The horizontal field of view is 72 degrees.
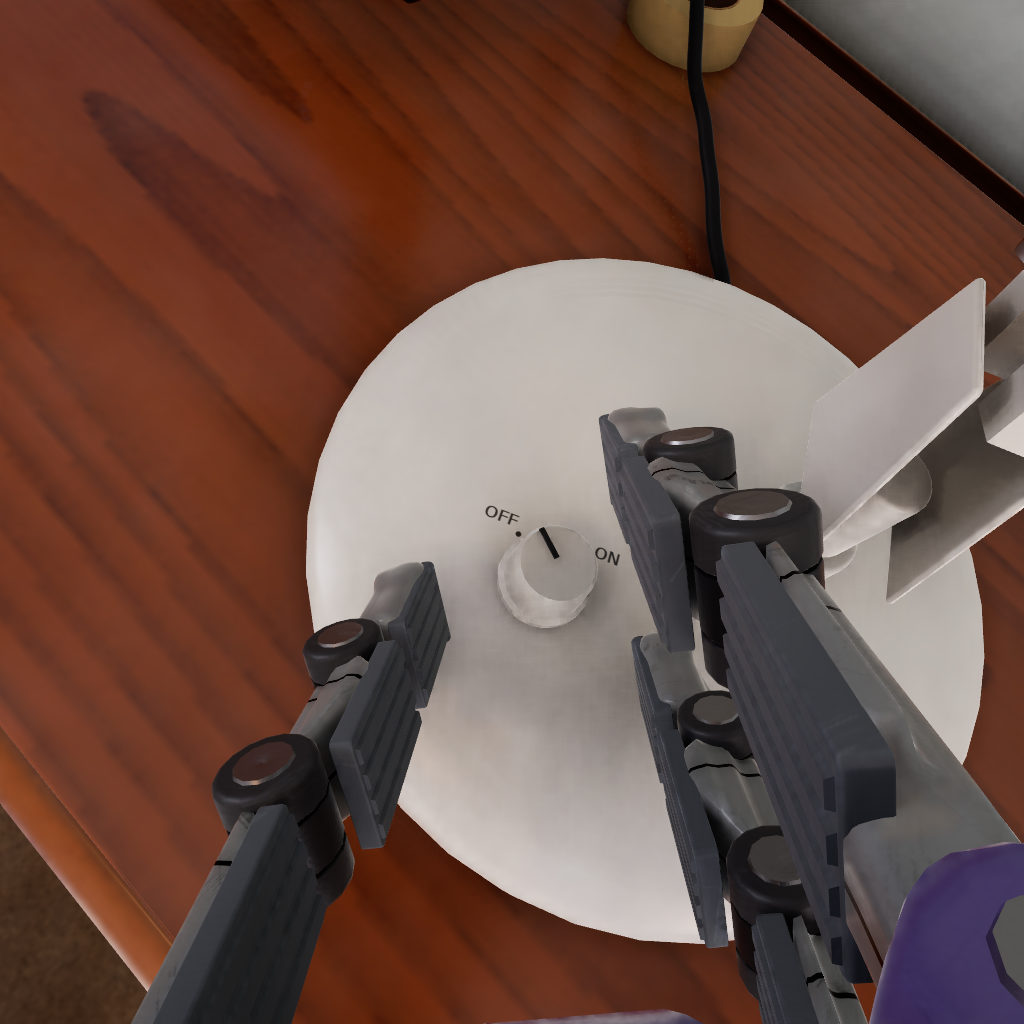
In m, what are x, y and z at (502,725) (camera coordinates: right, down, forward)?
(-0.002, 0.052, 0.171)

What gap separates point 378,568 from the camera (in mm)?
180

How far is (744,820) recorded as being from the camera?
111 millimetres

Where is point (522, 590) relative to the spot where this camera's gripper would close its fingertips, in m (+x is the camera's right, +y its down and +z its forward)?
(-0.001, -0.005, 0.024)

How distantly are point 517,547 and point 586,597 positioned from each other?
0.93 inches

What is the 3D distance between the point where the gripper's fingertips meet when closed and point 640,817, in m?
0.062

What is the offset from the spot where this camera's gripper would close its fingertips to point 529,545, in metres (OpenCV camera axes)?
(0.001, -0.016, 0.025)

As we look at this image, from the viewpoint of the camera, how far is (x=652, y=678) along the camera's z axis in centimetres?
15.0

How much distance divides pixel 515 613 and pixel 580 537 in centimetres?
2.5

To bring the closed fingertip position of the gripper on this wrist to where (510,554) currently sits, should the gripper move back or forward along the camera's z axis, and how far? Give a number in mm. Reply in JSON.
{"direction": "forward", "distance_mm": 35}

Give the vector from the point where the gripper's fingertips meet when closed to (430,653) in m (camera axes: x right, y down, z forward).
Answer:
(-0.021, 0.006, 0.003)

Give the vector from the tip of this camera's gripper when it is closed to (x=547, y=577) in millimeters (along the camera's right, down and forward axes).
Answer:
(5, -8, 23)

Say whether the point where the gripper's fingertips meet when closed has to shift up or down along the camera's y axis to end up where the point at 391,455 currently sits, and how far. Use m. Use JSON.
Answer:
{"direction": "up", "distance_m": 0.039}

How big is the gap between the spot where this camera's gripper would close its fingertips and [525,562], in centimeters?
2.6

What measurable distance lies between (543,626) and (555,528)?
0.99 inches

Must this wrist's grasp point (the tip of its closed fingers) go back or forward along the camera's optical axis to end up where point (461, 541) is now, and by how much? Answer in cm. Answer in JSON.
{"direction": "forward", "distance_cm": 4.1}

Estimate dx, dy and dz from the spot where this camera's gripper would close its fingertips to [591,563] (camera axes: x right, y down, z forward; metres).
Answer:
(0.016, -0.011, 0.026)

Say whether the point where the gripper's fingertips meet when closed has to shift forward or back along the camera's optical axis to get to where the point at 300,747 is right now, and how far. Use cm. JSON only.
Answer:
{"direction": "back", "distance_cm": 4.4}

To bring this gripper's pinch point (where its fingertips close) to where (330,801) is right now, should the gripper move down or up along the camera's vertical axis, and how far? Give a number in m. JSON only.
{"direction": "down", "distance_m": 0.018}

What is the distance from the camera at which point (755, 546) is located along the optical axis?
75 millimetres
